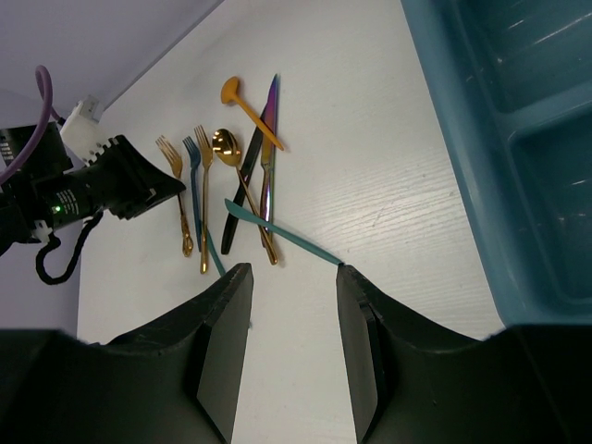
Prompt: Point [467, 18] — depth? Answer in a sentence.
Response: In camera coordinates, point [467, 18] has a depth of 26 centimeters.

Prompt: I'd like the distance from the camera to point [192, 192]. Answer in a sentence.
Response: The depth of point [192, 192] is 53 centimeters.

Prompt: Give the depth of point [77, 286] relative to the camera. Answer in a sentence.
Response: From the lens, point [77, 286] is about 80 centimeters away.

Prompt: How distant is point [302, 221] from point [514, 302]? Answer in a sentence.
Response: Going straight from point [514, 302] to point [302, 221] covers 24 centimeters.

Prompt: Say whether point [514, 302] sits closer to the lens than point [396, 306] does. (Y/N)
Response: N

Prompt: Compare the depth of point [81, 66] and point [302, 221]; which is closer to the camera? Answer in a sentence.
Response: Between point [81, 66] and point [302, 221], the lens is nearest to point [302, 221].

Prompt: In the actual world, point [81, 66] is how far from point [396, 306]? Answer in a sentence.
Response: The straight-line distance between point [81, 66] and point [396, 306] is 85 centimeters.

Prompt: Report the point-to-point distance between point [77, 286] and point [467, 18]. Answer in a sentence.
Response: The direct distance between point [77, 286] and point [467, 18] works out to 86 centimeters.

